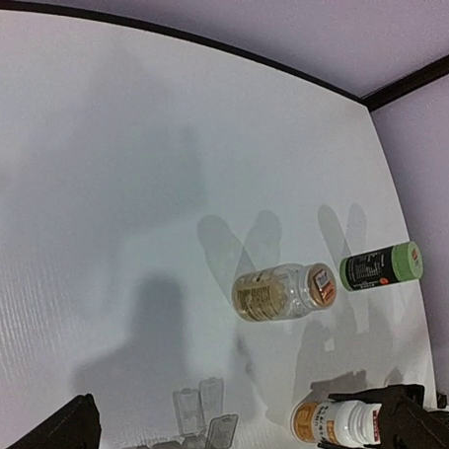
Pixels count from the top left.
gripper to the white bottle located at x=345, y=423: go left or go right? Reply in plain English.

Relative to the gripper, the white bottle located at x=345, y=423 is on the right.

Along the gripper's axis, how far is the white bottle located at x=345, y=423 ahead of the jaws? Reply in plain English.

The forward offset of the white bottle located at x=345, y=423 from the gripper's fingertips along the gripper's axis is 0.119 m.

